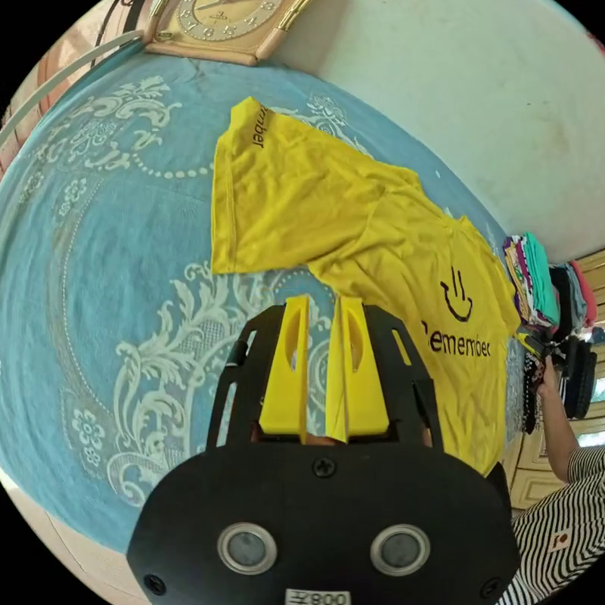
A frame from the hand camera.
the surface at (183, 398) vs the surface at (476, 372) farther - The surface at (476, 372).
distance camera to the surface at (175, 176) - 21.8 centimeters.
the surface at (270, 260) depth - 24.0 centimeters.
